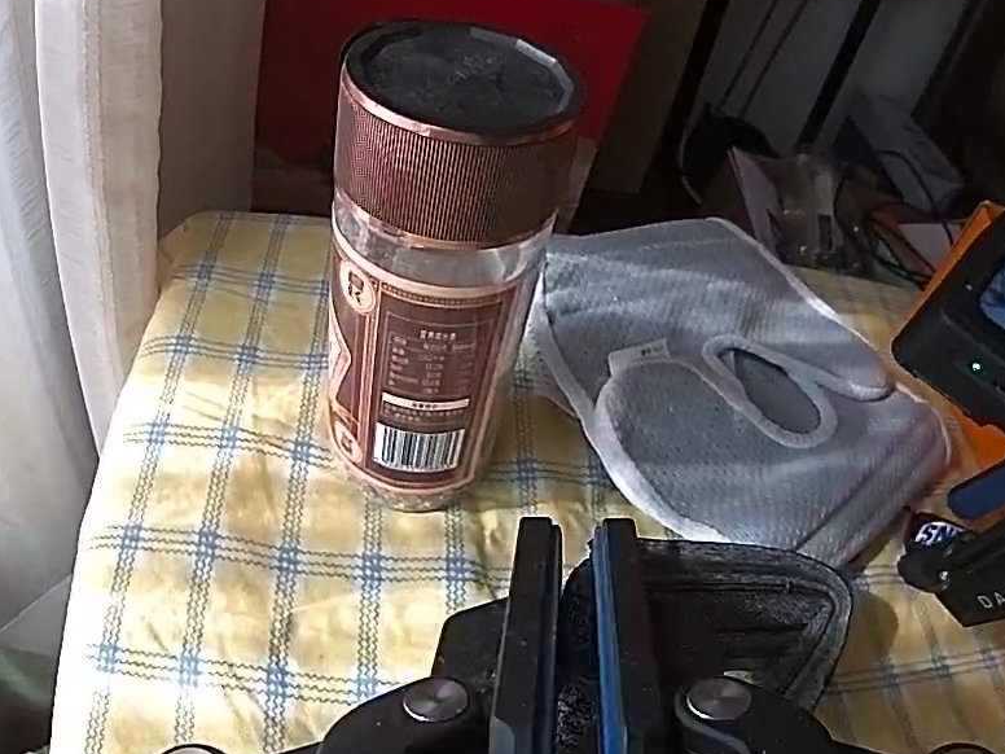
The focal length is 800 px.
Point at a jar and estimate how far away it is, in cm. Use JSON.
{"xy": [460, 121], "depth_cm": 18.0}
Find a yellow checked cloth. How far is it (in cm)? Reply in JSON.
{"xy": [244, 600], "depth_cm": 23.9}
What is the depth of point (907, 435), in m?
0.351
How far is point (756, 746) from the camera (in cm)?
7.1
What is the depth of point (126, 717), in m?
0.199
